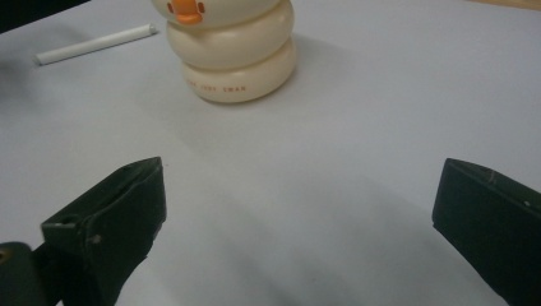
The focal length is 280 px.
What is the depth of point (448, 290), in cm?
12.7
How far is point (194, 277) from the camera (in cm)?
14.6
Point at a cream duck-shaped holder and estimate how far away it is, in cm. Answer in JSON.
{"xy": [230, 40], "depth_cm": 18.7}
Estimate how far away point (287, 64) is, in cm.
22.6
